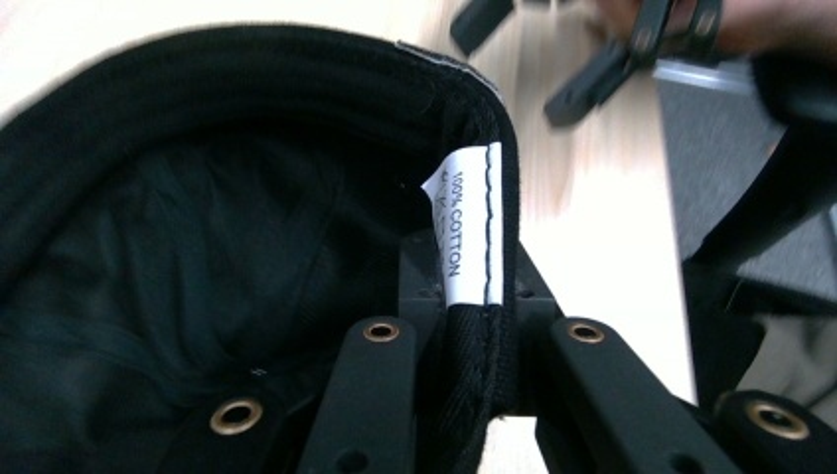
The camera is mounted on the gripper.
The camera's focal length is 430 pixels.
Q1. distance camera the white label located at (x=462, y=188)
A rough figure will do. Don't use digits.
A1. nine centimetres

